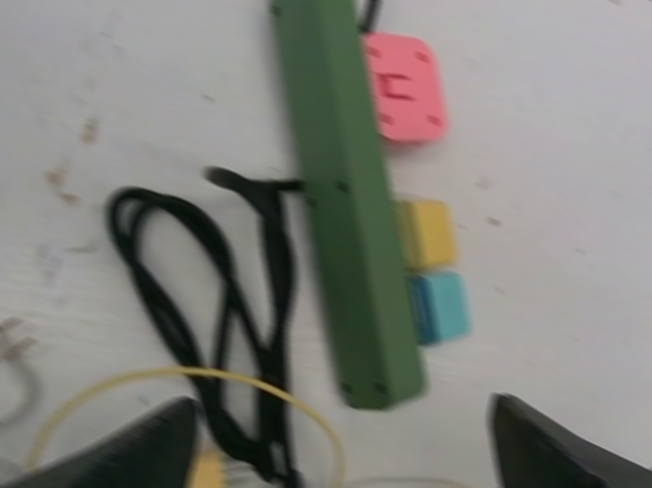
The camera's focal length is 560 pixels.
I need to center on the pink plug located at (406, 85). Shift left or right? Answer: right
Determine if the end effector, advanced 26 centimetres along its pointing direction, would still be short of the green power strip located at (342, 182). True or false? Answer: False
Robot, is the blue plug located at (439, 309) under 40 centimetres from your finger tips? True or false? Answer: True
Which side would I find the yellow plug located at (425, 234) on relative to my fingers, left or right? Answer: right
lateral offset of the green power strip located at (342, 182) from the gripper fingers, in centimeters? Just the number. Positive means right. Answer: -0.9
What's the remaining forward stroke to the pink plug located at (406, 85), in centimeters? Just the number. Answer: 24.3
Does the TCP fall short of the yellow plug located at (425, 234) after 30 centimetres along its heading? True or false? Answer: False
